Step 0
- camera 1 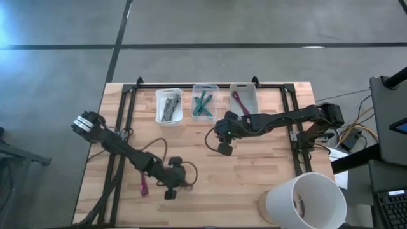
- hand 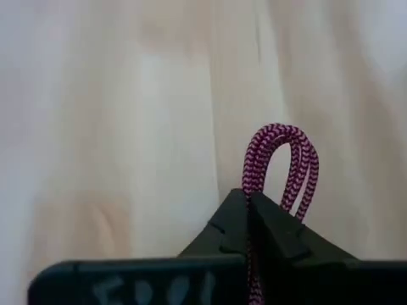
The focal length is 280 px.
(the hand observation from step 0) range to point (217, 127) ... 15 centimeters
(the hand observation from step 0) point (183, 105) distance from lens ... 16 centimeters
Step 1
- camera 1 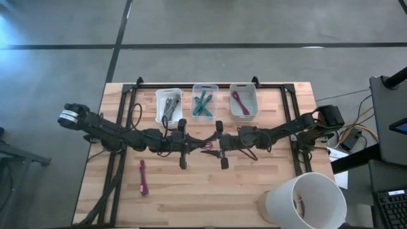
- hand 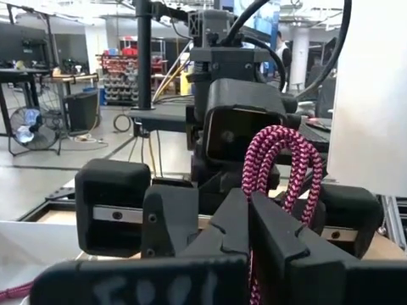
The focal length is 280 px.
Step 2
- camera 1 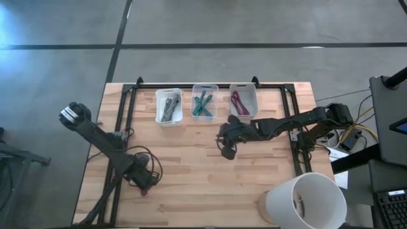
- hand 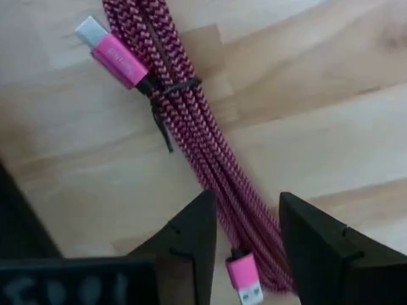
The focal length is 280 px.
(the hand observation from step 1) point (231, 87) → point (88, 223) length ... 12 centimeters
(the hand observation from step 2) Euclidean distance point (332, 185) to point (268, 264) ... 7 centimeters
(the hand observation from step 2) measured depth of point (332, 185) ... 16 centimeters
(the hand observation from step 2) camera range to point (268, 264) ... 19 centimeters
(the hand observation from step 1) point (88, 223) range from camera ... 17 centimeters
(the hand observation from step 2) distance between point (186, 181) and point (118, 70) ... 8 centimeters
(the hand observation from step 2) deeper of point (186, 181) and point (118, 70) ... Point (186, 181)
